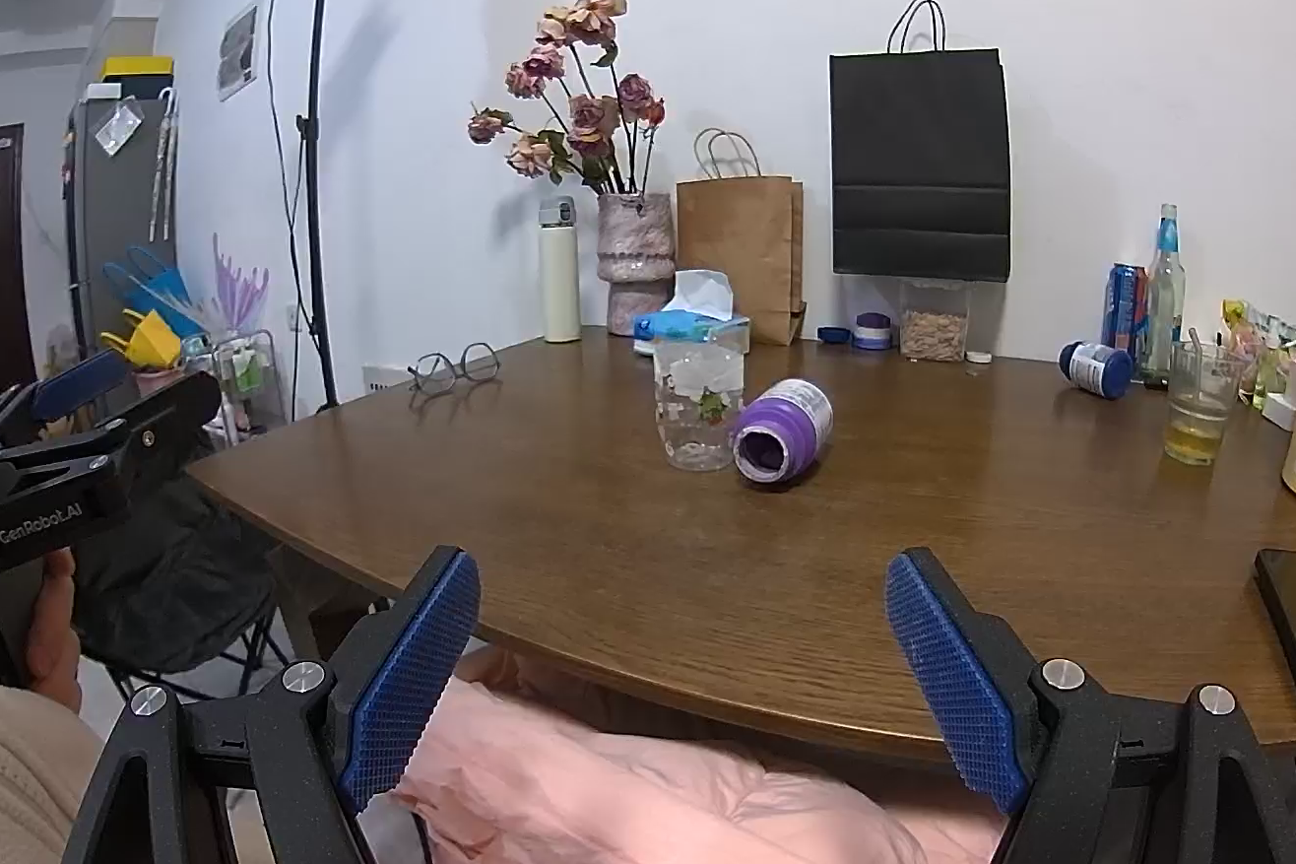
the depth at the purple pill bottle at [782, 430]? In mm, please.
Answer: 418
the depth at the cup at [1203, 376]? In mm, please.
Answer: 412
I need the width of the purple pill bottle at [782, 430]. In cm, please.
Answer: 6.3
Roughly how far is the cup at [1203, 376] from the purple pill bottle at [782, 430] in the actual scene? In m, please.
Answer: 0.420
